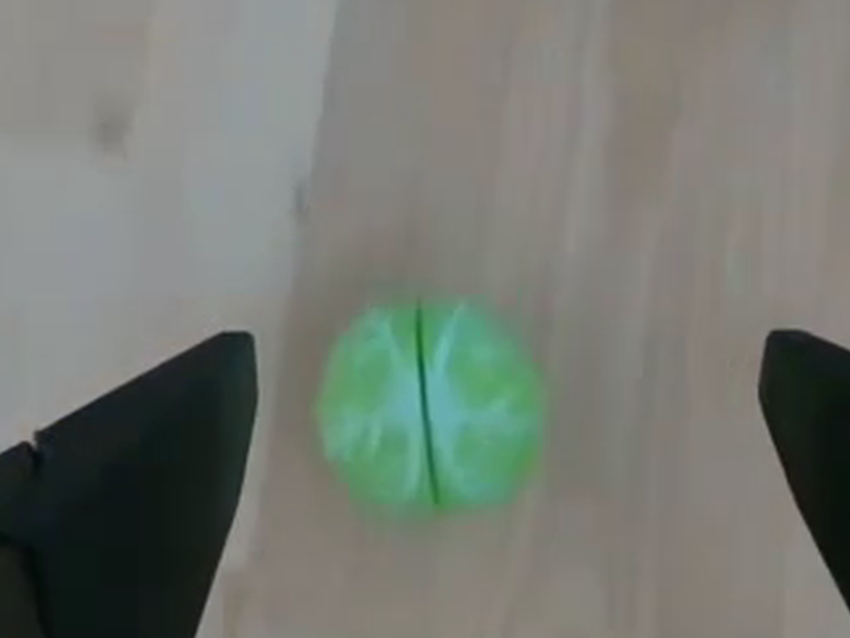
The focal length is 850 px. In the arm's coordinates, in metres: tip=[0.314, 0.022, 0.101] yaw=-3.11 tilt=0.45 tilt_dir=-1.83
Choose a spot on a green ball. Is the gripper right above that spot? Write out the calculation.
Green ball: pixel (428, 403)
Spot straight below the gripper: (436, 341)
Gap right in the picture ≈ -0.002 m
Gap up in the picture ≈ -0.014 m
Picture right, in the arm's axes = (cos(yaw), sin(yaw)) = (cos(-3.11), sin(-3.11)) = (-1.000, -0.032)
Picture up, in the arm's axes = (-sin(yaw), cos(yaw)) = (0.032, -1.000)
Move = gap right × picture right + gap up × picture up = -0.002 × (-1.000, -0.032) + (-0.014) × (0.032, -1.000) = (0.002, 0.014) m
Goal = tip + move = (0.314, 0.022) + (0.002, 0.014) = (0.316, 0.036) m
Length of the move = √(0.002² + 0.014²) = 0.014 m
Lined up (within 0.02 m)? 0.014 < 0.02, so yes
